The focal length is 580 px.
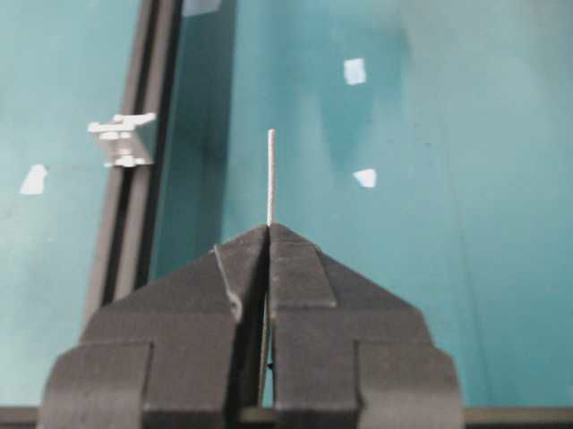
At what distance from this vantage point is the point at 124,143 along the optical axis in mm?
255

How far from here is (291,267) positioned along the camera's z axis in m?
0.109

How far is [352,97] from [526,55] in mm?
102

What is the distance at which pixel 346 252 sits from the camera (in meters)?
0.280

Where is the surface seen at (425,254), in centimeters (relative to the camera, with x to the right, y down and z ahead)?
(6.8, 1.5, 27.6)

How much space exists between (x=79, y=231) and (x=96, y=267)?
0.057 metres

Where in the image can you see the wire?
(270, 174)

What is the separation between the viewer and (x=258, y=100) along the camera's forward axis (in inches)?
12.93

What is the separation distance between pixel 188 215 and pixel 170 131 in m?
0.053

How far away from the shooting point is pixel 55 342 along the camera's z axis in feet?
0.883

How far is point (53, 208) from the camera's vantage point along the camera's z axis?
1.002 feet

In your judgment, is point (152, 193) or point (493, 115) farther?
point (493, 115)

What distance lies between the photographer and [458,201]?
28.7 centimetres

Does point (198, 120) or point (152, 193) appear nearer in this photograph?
point (152, 193)

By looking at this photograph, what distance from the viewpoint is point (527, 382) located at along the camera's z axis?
244 mm

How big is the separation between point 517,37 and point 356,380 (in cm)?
31.9

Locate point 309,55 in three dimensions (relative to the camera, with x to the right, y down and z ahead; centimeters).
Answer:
(1.6, -9.8, 34.1)

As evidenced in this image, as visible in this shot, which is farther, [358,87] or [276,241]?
[358,87]
